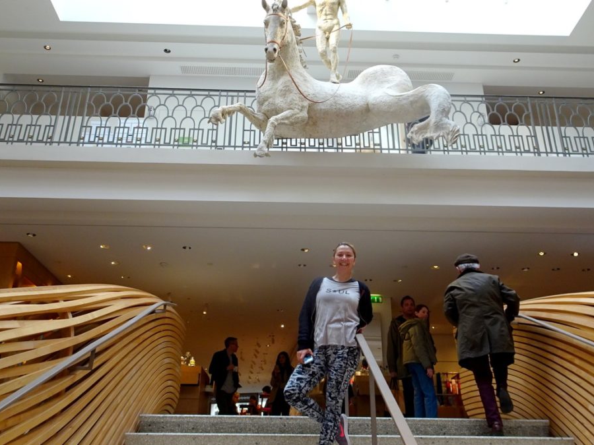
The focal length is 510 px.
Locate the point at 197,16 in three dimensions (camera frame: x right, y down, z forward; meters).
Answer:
(-2.37, -4.94, 12.31)

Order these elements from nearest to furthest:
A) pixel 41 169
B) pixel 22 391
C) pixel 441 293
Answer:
pixel 22 391, pixel 41 169, pixel 441 293

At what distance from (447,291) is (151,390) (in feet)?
10.5

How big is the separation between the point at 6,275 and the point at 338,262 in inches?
320

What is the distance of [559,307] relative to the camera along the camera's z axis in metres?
4.75

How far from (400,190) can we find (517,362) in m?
3.21

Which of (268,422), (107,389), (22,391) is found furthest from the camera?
(268,422)

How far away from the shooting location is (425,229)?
8.90m

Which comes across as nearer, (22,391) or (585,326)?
(22,391)

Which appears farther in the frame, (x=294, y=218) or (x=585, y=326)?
(x=294, y=218)

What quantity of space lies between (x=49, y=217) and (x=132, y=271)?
333cm

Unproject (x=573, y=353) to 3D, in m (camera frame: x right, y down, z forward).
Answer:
(2.46, 1.16, 4.43)

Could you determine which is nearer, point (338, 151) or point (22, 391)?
point (22, 391)

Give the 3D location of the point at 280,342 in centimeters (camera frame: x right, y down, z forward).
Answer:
(-59, 449, 1911)

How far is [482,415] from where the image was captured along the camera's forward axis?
630cm

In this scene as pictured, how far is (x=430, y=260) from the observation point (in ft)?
35.0

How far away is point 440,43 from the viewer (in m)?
12.3

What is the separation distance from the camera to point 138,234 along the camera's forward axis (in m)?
9.36

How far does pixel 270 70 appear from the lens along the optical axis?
755 cm

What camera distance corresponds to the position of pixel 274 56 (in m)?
6.78

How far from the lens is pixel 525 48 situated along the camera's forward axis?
1217 cm

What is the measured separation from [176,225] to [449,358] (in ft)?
44.1

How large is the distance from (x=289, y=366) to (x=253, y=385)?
19.8 metres
